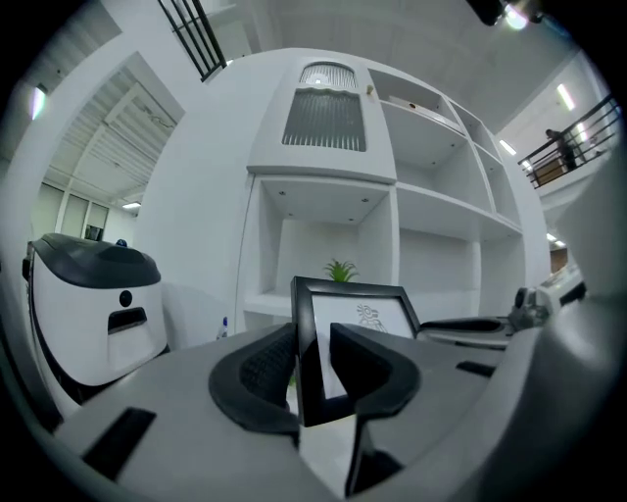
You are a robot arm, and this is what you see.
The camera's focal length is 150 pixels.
Q1. Looking at this photo, is pixel [336, 316] or pixel [424, 171] farther from where the picture was taken?
A) pixel [336, 316] B) pixel [424, 171]
A1. B)

Q2. Is pixel [314, 173] less than 10 centimetres from the camera?
A) Yes B) No
A2. B)

Q3. Depth reading at pixel [175, 234]?
A) 99.4 centimetres B) 63.0 centimetres
A3. B)

Q4. Estimate the true distance between pixel [424, 171] and pixel [343, 154].
A) 108.2 centimetres B) 58.5 centimetres C) 31.6 centimetres
A4. B)

Q5. Which is closer to the camera if you compare pixel [343, 154] and pixel [431, 163]?
A) pixel [343, 154] B) pixel [431, 163]
A5. A)

Q6. how far away is pixel [392, 275] from the camera in this shot
A) 23.9 centimetres B) 13.5 centimetres
A6. A)

Q7. I need the actual distance from pixel [392, 275] to pixel [336, 316], not the on-screen one.
A) 83.9 centimetres B) 27.8 centimetres C) 48.3 centimetres D) 16.0 centimetres
A7. D)

